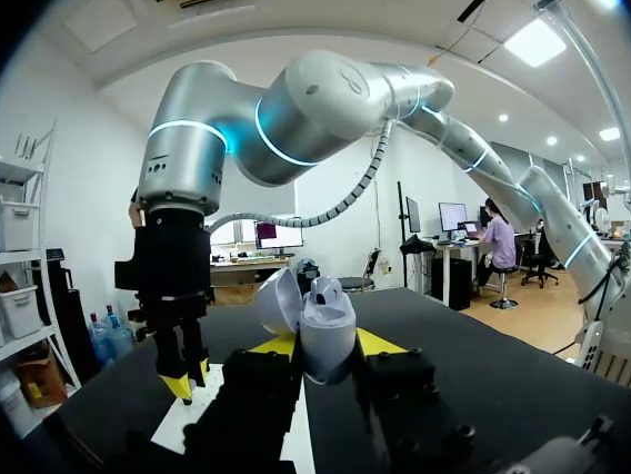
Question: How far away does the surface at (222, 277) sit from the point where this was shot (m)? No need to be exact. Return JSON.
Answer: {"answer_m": 2.7}

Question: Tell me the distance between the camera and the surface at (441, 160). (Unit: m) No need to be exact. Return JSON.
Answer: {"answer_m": 3.0}

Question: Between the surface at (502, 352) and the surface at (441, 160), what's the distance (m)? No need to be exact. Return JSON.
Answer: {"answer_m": 3.4}

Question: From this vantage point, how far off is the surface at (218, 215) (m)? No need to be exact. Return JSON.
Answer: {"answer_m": 2.9}

